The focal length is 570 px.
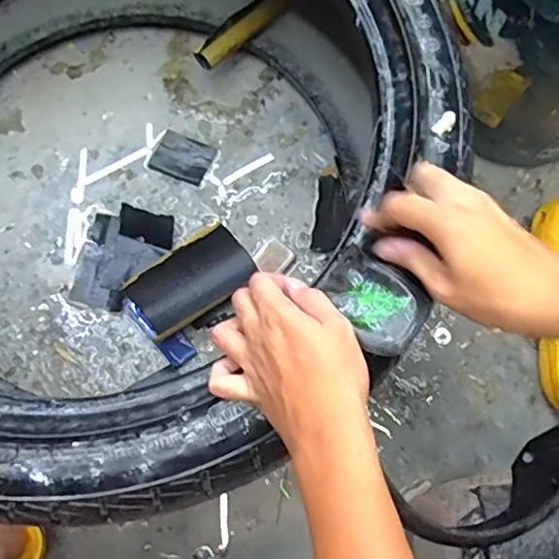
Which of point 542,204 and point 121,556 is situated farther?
point 542,204

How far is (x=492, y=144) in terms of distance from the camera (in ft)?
2.28

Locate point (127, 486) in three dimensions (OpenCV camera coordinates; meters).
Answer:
(-0.106, 0.144, 0.397)

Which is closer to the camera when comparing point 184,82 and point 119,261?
point 119,261

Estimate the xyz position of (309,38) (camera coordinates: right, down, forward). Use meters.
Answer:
(0.039, -0.319, 0.753)

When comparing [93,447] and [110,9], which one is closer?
[93,447]

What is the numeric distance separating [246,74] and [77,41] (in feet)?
0.78

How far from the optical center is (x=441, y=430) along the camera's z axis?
64.9cm

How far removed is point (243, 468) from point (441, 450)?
0.32m

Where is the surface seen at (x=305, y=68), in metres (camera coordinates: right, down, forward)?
(0.034, -0.275, 0.743)

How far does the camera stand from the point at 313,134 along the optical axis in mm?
750

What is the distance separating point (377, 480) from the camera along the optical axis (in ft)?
1.01

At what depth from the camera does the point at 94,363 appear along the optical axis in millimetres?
662

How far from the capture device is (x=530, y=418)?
0.65 meters

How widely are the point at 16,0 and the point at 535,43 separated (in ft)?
2.12

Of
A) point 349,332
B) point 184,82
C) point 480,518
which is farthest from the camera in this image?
point 184,82

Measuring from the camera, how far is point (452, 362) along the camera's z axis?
66.7 centimetres

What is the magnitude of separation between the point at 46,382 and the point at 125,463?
0.30m

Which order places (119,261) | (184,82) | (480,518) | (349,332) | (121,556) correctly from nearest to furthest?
(349,332) < (480,518) < (121,556) < (119,261) < (184,82)

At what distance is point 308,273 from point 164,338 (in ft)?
0.62

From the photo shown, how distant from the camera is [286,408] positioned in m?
0.35

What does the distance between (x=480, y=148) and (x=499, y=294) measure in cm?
44.5

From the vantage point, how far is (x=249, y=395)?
0.39 m
